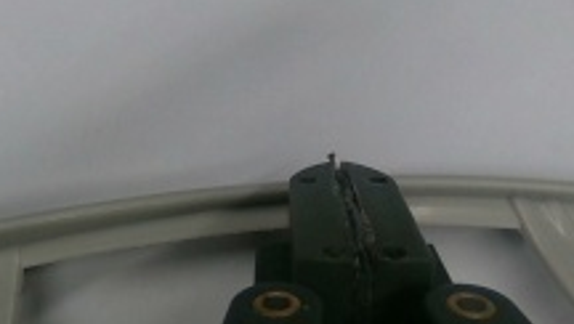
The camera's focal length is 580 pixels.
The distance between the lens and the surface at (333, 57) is 0.142 m.
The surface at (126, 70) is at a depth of 0.143 m.
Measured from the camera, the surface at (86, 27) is 0.149 m away.
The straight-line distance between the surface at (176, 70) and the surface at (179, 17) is 0.016 m.
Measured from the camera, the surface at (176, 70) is 0.143 m away.
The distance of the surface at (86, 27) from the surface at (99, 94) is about 0.020 m.
